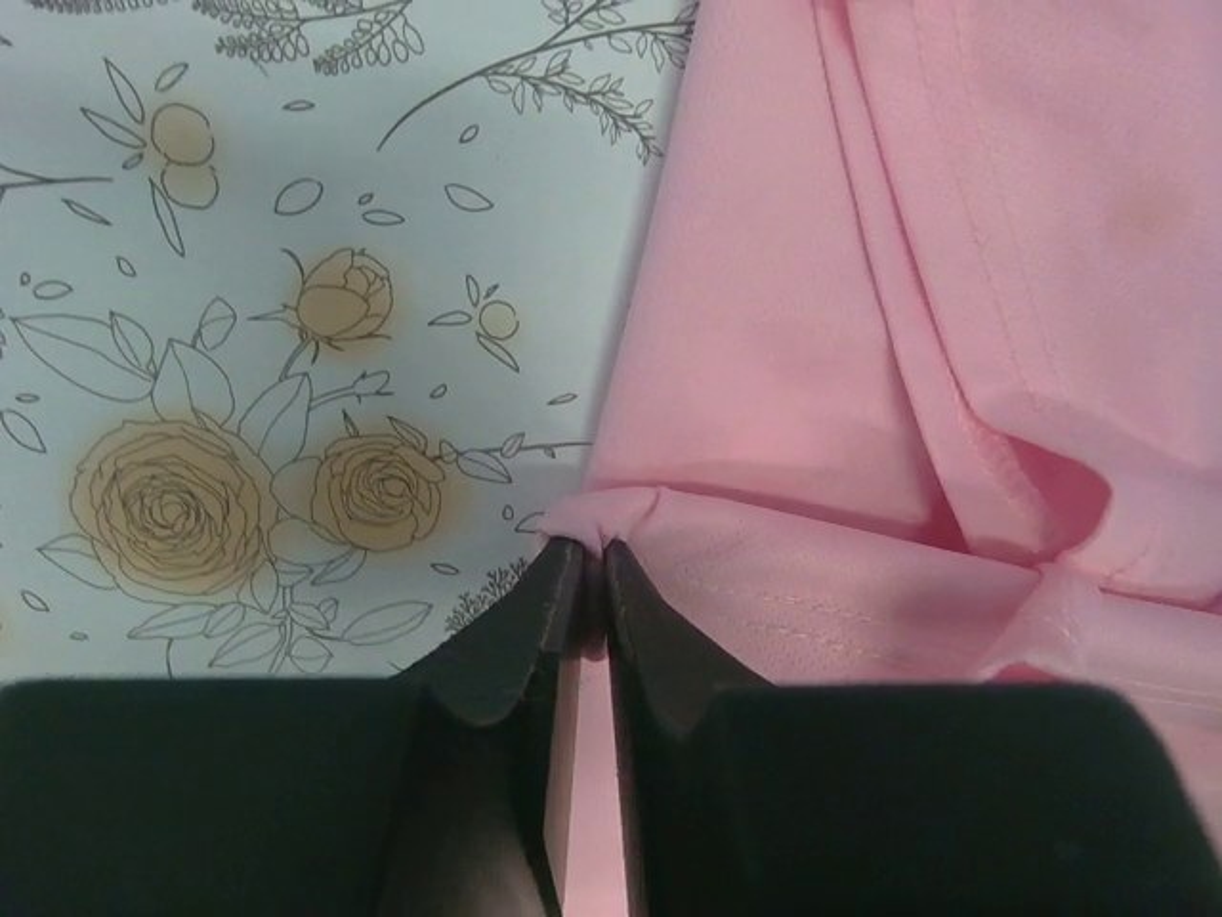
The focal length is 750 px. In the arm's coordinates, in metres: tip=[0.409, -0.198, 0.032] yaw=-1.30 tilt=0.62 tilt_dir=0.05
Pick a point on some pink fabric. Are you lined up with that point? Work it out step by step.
Pink fabric: at (909, 438)
Going straight down, the gripper lands at: (587, 550)
Offset right in the picture ≈ 0.070 m
Offset up in the picture ≈ 0.020 m
Picture right, in the arm's axes = (cos(yaw), sin(yaw)) = (cos(-1.30), sin(-1.30)) = (0.267, -0.964)
Picture up, in the arm's axes = (-sin(yaw), cos(yaw)) = (0.964, 0.267)
Move = offset right * picture right + offset up * picture up = 0.070 * (0.267, -0.964) + 0.020 * (0.964, 0.267) = (0.038, -0.062) m
Target = tip + move = (0.409, -0.198) + (0.038, -0.062) = (0.447, -0.260) m
Length of the move = sqrt(0.038^2 + (-0.062)^2) = 0.073 m
Lined up (within 0.02 m)? 0.073 >= 0.02, so no
